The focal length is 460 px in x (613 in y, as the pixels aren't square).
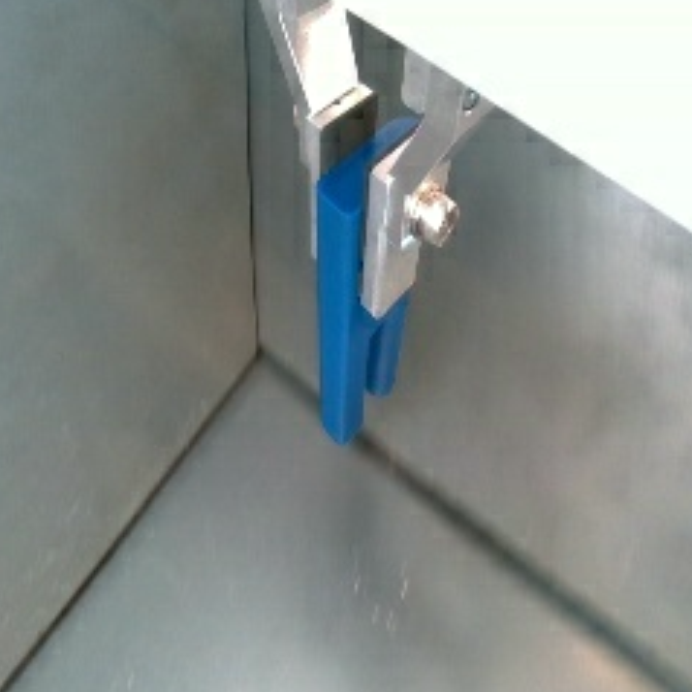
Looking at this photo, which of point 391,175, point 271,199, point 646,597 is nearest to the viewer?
point 391,175

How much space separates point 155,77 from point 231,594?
215 millimetres

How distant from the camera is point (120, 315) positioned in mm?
237

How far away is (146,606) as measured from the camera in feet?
0.74

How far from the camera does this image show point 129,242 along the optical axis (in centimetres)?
24.0

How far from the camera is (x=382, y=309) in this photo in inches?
5.55

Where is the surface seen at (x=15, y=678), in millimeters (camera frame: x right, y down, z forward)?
(-157, 119, 208)

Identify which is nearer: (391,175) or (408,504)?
(391,175)

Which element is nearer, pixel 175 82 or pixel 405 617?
pixel 405 617

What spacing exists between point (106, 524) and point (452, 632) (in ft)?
0.59

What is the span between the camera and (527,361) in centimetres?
22.3

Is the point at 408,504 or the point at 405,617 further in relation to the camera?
the point at 408,504

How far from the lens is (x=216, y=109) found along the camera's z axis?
0.27 metres

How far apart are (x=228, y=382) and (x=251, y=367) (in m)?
0.02

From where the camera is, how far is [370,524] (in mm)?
244

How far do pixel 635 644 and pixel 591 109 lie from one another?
0.700 ft

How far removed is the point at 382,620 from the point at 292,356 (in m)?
0.12

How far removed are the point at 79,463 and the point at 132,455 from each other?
25mm

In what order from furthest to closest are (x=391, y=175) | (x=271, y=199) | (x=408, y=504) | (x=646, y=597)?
(x=271, y=199) > (x=408, y=504) > (x=646, y=597) > (x=391, y=175)

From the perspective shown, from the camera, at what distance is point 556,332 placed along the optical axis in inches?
8.56

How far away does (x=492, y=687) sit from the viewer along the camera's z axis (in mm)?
209

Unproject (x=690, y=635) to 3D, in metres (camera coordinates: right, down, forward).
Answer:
(0.149, 0.094, 0.199)

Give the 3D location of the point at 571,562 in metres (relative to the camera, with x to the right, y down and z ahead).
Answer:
(0.107, 0.077, 0.217)
